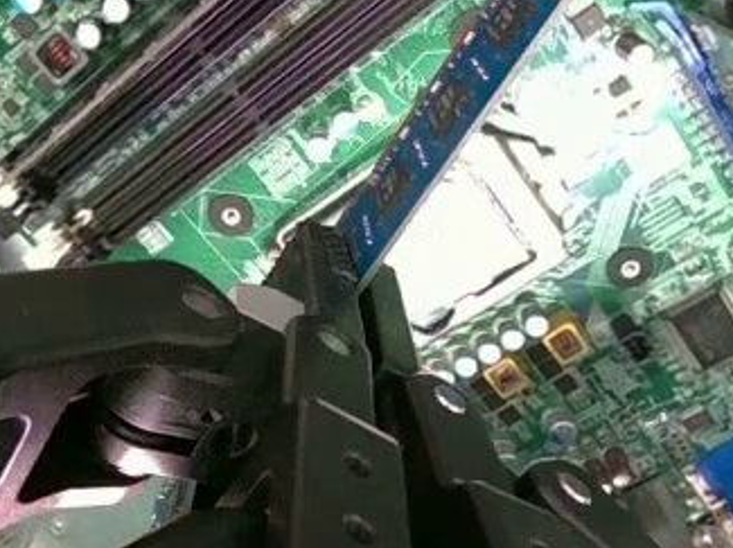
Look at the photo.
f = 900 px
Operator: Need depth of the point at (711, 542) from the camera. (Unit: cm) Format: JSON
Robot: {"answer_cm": 26.5}
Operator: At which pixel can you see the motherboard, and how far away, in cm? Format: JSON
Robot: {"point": [251, 183], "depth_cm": 23.4}
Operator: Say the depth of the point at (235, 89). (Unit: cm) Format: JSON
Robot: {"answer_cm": 21.7}
